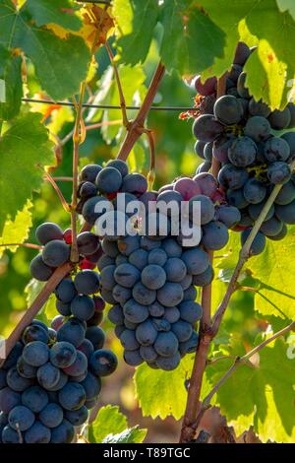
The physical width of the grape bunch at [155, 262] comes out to 86 millimeters.
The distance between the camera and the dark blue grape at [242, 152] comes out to 846 millimeters.
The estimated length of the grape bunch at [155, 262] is 128 millimeters.
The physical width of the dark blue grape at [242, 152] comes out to 19 millimeters.
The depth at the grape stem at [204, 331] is 854 millimeters.
